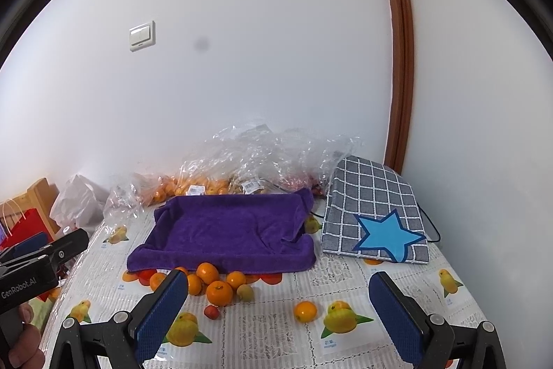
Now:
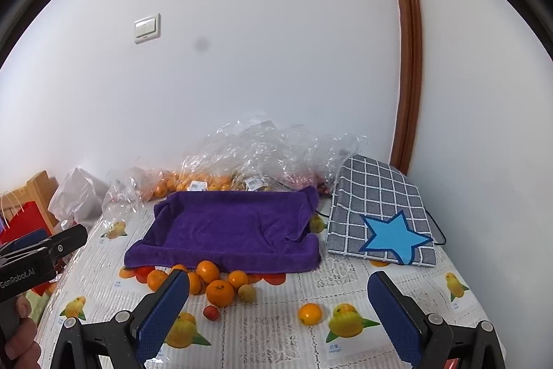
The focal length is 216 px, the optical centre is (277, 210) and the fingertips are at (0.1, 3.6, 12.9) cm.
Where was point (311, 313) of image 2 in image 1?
[306, 310]
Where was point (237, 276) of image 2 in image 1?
[236, 277]
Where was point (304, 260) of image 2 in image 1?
[300, 260]
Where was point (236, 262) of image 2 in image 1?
[235, 264]
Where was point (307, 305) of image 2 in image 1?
[303, 302]
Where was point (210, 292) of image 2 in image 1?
[210, 292]
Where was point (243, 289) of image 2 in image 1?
[241, 289]
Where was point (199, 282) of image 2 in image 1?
[200, 283]
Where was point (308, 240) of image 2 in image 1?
[304, 240]
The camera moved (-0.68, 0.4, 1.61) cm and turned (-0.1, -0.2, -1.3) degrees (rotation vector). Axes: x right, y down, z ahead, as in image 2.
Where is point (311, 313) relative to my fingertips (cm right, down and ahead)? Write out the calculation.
In image 1: (306, 310)
Lens distortion: small
With the camera's turn undone = (306, 310) rotated by (0.1, 0.2, 1.3) degrees = (304, 310)
Disparity in x = 304 - 311 = -7 px, too small to triangulate
Estimated depth ≈ 27.3 cm
Right of the camera ≈ 4.6 cm
Down from the camera ≈ 14.3 cm
From the fingertips = (right, down, depth) - fingertips = (4.6, 14.3, 27.3) - (0.1, 3.6, 12.9) = (4.5, 10.7, 14.4) cm
Would closing now pinch that exact spot? no
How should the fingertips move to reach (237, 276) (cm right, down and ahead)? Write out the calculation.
In image 1: (236, 277)
Lens distortion: small
With the camera's turn undone = (236, 277) rotated by (0.1, 0.2, 1.3) degrees = (235, 276)
Disparity in x = 235 - 237 = -2 px, too small to triangulate
Estimated depth ≈ 32.3 cm
Right of the camera ≈ -6.3 cm
Down from the camera ≈ 10.4 cm
From the fingertips = (right, down, depth) - fingertips = (-6.3, 10.4, 32.3) - (0.1, 3.6, 12.9) = (-6.4, 6.8, 19.4) cm
Would closing now pinch that exact spot? no
